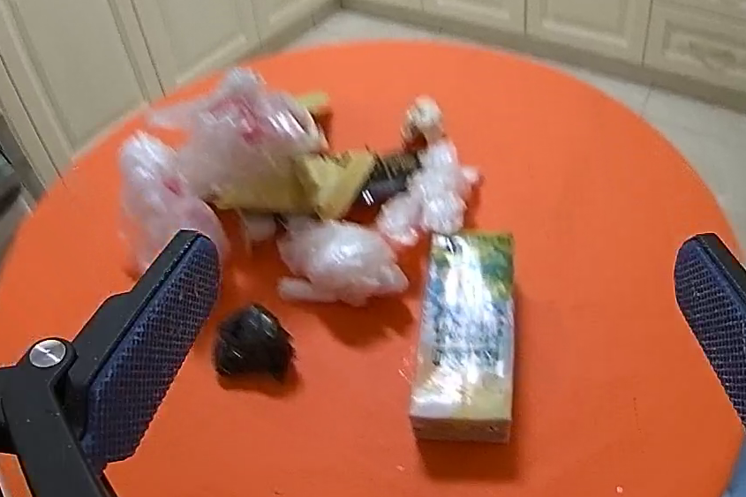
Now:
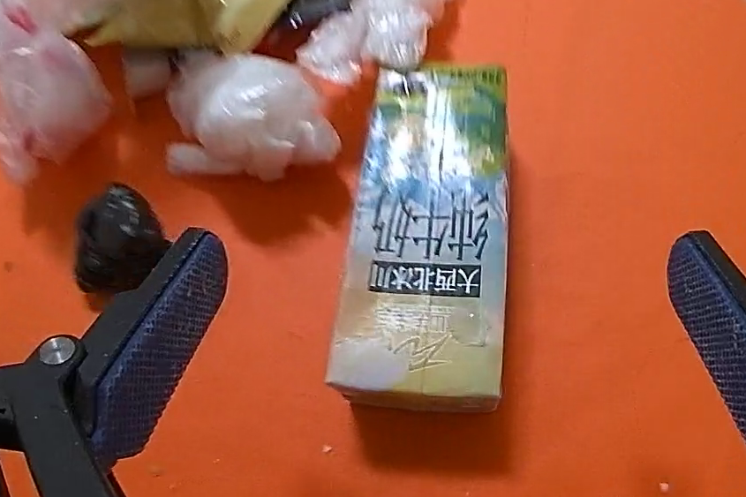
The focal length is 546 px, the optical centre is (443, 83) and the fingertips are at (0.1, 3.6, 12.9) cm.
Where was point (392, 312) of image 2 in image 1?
[446, 377]
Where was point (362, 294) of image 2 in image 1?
[428, 366]
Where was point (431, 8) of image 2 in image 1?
[463, 192]
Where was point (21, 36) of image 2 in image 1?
[173, 198]
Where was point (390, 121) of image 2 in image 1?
[441, 268]
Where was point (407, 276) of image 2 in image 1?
[455, 356]
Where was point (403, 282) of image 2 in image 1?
[452, 359]
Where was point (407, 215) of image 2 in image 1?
[454, 323]
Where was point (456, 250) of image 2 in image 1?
[484, 341]
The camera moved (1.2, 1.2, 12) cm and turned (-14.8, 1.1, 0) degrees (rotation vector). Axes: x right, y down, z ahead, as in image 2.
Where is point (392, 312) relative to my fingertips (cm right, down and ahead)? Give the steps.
Same point in image 1: (446, 377)
Lens distortion: too large to triangulate
Estimated depth ≈ 14.1 cm
Right of the camera ≈ -1.4 cm
Down from the camera ≈ 6.3 cm
Offset = (right, down, depth) − fingertips = (-1.4, 6.3, 14.1) − (0.1, 3.6, 12.9) = (-1.5, 2.7, 1.2) cm
If I closed now, would that point be between the fingertips? no
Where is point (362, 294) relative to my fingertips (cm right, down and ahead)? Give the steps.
Same point in image 1: (428, 366)
Lens distortion: too large to triangulate
Estimated depth ≈ 14.5 cm
Right of the camera ≈ -2.3 cm
Down from the camera ≈ 6.0 cm
Offset = (right, down, depth) − fingertips = (-2.3, 6.0, 14.5) − (0.1, 3.6, 12.9) = (-2.4, 2.4, 1.6) cm
If I closed now, would that point be between the fingertips? no
